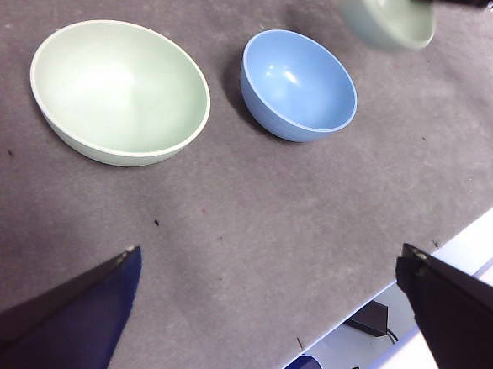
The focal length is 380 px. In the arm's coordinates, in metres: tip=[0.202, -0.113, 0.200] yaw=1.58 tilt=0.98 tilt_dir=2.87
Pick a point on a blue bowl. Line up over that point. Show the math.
Blue bowl: pixel (299, 92)
Spot straight below the gripper: (172, 348)
Error right in the image ≈ 0.112 m
Error up in the image ≈ 0.292 m
Image right, in the arm's axes = (cos(yaw), sin(yaw)) = (cos(1.58), sin(1.58)) = (-0.009, 1.000)
Image up, in the arm's axes = (-sin(yaw), cos(yaw)) = (-1.000, -0.009)
Move = error right × image right + error up × image up = 0.112 × (-0.009, 1.000) + 0.292 × (-1.000, -0.009) = (-0.293, 0.109) m
New position = tip + move = (0.202, -0.113) + (-0.293, 0.109) = (-0.091, -0.004) m
Length of the move = √((-0.293)² + 0.109²) = 0.313 m
Already lined up (within 0.02 m)? 0.313 ≥ 0.02, so no
